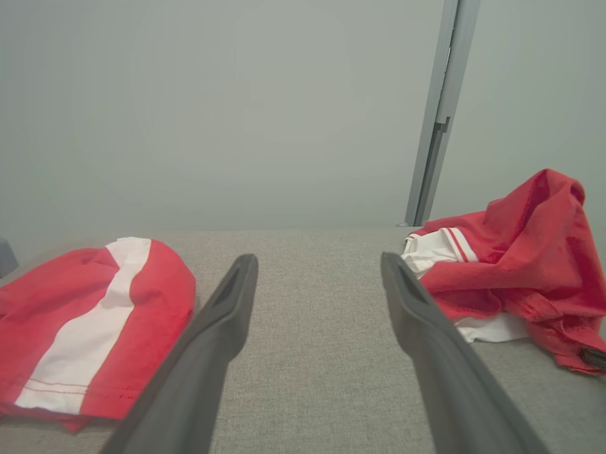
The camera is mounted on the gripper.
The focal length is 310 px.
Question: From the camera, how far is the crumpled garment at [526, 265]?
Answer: 22.2 cm

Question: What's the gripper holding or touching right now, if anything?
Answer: The gripper is open and isn't holding anything between its fingers.

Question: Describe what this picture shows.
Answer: A wrist-camera view of two dark gripper fingers over a grey surface, with red and white cloth items on the left and right and a pale wall or panel behind.

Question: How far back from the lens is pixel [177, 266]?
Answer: 27.2 cm

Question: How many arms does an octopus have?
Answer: An octopus has eight arms.

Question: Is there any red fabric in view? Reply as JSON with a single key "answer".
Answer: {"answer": "yes"}

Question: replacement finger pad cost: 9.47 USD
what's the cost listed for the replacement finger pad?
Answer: 9.47 USD

